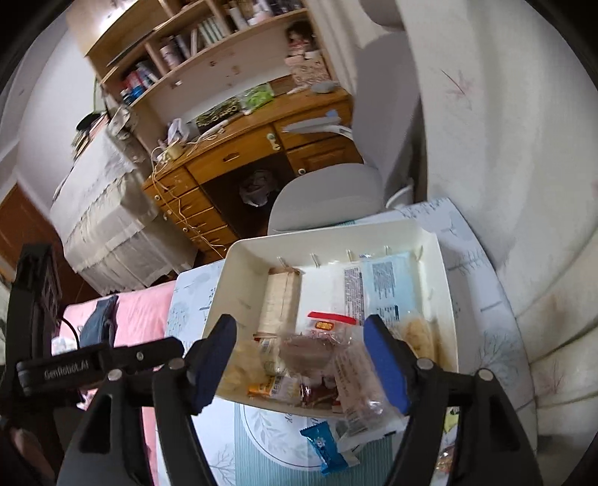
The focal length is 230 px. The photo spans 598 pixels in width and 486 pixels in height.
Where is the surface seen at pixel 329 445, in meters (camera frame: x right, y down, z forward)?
(0.036, 0.228, 0.209)

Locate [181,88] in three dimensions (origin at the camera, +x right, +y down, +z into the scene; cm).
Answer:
(-76.4, -109.7, 102.4)

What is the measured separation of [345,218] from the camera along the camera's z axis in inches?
16.86

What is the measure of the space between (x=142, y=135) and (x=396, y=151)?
4.684 feet

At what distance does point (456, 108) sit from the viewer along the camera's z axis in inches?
8.52

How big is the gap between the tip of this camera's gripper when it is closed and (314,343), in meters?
0.163

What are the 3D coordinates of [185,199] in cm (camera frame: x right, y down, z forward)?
(-63.9, -32.6, 113.4)

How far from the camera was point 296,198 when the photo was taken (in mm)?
851

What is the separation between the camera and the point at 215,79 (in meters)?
1.026

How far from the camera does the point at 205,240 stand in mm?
1392

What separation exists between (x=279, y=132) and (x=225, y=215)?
2.001 ft

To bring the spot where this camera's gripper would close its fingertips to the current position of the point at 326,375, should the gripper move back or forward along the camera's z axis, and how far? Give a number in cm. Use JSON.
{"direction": "forward", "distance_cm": 11.9}

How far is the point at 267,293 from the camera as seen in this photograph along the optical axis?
0.396m

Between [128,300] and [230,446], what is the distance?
2.762 feet

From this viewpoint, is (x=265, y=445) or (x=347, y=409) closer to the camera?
(x=347, y=409)

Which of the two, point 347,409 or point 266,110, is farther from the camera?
point 266,110

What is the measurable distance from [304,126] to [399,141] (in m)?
0.525

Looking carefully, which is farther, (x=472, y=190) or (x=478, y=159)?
(x=472, y=190)

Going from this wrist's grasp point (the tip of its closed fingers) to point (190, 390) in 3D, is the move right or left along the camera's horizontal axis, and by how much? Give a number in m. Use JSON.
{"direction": "left", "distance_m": 0.041}

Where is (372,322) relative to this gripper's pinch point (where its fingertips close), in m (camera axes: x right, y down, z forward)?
(0.036, -0.003, -0.019)

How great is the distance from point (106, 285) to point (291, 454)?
2231 millimetres

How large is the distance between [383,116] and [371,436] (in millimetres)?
595

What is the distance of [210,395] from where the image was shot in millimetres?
75

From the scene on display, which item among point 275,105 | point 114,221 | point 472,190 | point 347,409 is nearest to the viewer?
point 347,409

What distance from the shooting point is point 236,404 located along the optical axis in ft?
0.977

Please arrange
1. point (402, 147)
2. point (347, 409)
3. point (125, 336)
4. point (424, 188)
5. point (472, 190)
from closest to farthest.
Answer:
point (347, 409), point (472, 190), point (402, 147), point (424, 188), point (125, 336)

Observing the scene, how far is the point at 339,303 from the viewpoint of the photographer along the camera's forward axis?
0.315m
